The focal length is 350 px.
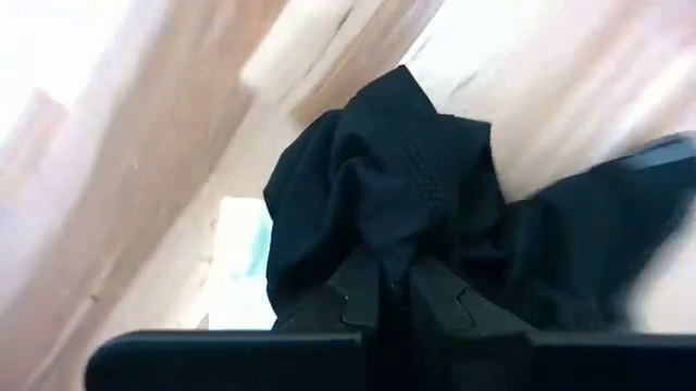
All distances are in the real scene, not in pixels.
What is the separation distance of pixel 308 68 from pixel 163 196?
0.254ft

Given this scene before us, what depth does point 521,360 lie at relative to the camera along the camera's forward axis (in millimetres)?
37

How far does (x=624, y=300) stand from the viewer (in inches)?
6.02

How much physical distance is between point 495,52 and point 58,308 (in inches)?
8.31

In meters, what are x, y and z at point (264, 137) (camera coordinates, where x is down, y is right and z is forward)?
(-0.024, -0.034, 0.138)

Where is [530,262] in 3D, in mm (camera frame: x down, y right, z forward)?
(24, 68, 134)

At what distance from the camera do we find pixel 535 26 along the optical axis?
0.429 ft

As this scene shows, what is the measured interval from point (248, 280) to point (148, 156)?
0.064 m

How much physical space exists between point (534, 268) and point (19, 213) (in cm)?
20.8

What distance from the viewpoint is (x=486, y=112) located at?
138 mm

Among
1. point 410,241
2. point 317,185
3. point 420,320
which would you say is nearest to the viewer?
point 420,320

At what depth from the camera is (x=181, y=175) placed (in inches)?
5.54

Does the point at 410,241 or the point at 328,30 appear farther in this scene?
the point at 328,30

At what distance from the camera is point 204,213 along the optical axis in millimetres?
144

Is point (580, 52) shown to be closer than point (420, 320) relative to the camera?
No

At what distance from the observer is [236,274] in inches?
5.88

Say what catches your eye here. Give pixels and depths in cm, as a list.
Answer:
- black cloth (398, 253): 9.0 cm

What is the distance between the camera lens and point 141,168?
140 mm
